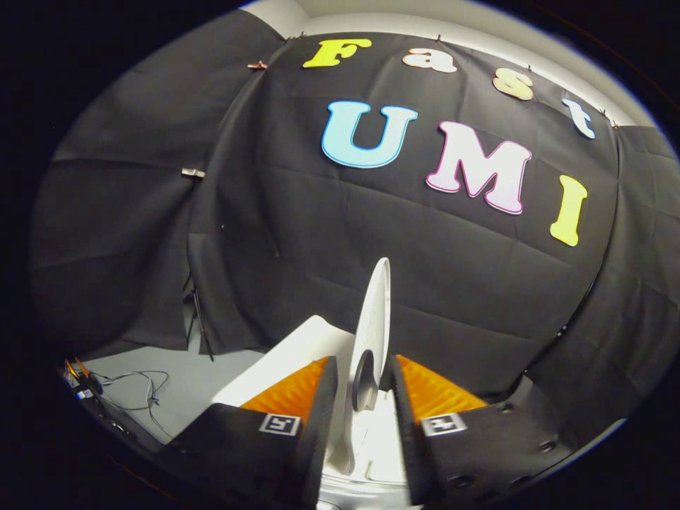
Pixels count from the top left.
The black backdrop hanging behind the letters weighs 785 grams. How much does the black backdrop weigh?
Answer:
The black backdrop weighs 785 grams.
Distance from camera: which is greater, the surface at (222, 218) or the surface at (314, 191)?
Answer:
the surface at (222, 218)
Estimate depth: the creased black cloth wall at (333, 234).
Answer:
Estimated at 0.78 m.
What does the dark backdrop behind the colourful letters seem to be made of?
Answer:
Black cloth
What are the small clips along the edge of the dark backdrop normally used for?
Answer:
They are used to hold things such as fabric in place.
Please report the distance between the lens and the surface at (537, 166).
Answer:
Approximately 0.54 m.
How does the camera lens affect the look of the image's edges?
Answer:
The wide fisheye lens bends the scene and leaves the corners dark.
